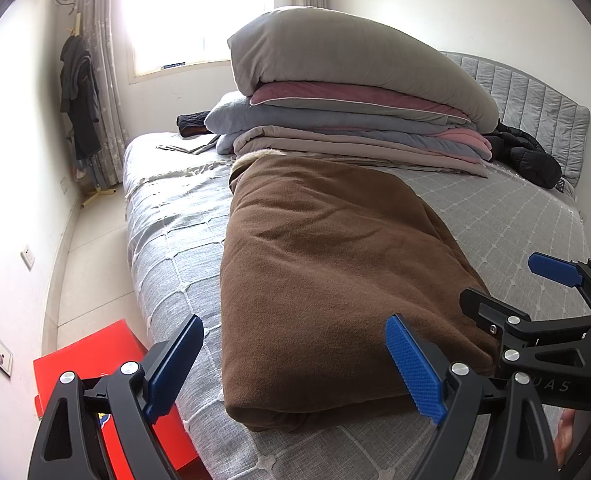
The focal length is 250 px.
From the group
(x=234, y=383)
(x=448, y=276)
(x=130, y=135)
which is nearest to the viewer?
(x=234, y=383)

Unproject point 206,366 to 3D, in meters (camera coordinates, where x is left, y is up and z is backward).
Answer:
(0.086, -0.122, -0.208)

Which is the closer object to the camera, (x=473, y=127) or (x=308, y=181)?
(x=308, y=181)

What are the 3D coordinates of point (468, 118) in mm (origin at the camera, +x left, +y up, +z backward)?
(-594, 425, -634)

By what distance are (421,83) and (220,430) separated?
85.0 centimetres

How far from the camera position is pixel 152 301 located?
28.2cm

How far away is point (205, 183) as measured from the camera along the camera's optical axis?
569 mm

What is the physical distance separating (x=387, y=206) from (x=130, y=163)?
3.008 feet

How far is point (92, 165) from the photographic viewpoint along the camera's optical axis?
1421 mm

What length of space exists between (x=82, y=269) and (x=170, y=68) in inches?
70.64

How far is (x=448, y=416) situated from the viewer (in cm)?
4.5

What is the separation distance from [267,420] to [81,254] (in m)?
1.44

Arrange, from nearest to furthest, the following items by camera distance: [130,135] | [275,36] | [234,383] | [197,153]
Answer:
1. [234,383]
2. [275,36]
3. [197,153]
4. [130,135]

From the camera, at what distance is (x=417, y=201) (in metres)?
0.34

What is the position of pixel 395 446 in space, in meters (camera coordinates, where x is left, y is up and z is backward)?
(-0.086, -0.175, -0.146)

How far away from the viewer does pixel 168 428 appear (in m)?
0.23

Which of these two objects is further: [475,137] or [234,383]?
[475,137]

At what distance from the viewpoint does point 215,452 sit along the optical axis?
0.15m

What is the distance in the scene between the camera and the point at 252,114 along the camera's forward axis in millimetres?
638

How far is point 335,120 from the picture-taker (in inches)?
25.32

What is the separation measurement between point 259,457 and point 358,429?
0.09 meters

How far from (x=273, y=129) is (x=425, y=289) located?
0.58 meters

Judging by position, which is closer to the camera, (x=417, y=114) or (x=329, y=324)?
(x=329, y=324)
